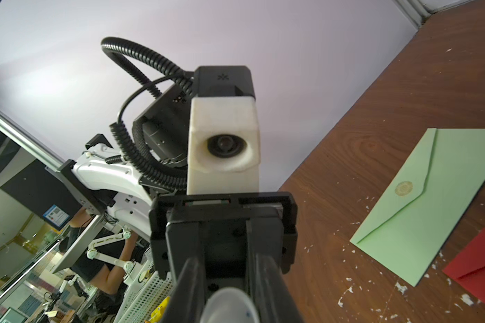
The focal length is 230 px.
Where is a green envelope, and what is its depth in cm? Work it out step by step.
Location: (440, 197)
Edges: (382, 264), (475, 129)
Size in pixels = √((475 − 382)² + (264 − 129)²) = 164 px
True size ≈ 24.7 cm
Distance from the camera = focal length × true size / size in pixels = 230 × 24.7 / 164 = 34.6 cm
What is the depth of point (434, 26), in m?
0.639
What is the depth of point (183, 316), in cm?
6.3
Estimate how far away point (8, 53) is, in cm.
67.7
